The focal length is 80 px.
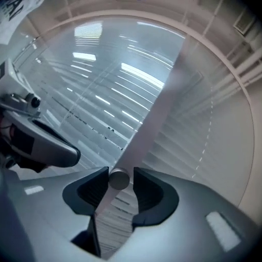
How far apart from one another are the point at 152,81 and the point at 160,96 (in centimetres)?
8.0

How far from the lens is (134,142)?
0.124m

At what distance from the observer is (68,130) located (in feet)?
0.487

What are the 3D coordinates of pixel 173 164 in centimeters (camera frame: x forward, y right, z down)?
(15.1, 9.1, 7.0)

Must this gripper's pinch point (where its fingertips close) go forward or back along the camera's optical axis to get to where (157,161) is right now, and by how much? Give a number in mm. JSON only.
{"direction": "forward", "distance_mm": 42}

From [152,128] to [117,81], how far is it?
151 millimetres

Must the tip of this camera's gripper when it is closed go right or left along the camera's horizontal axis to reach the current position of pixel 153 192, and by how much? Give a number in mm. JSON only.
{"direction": "right", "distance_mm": 44}

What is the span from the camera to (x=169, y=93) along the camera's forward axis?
0.143m

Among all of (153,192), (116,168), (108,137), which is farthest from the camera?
(108,137)

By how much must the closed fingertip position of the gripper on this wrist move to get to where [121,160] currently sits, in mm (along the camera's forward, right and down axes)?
(13, 7, -4)

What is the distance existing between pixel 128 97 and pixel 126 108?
2.8 cm

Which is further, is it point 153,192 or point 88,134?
point 88,134

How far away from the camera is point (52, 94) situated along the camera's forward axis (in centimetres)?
15.5

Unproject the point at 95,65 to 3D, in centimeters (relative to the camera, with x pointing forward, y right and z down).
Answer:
(18.2, -10.5, -20.5)

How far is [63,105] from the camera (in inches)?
6.10

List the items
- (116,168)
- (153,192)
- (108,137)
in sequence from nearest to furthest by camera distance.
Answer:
1. (153,192)
2. (116,168)
3. (108,137)

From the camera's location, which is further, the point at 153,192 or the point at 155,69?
the point at 155,69

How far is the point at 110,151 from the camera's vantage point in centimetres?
14.9

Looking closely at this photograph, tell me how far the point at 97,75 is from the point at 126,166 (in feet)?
0.774

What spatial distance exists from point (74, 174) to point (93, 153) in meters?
0.092

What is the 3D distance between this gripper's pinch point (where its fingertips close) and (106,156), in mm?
50

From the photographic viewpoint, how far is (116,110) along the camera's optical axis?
0.539ft

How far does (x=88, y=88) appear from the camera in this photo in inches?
6.63

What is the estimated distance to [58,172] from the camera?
0.130 m

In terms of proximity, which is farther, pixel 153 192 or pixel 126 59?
pixel 126 59

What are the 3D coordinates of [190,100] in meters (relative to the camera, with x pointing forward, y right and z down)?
(0.179, 0.162, -0.081)
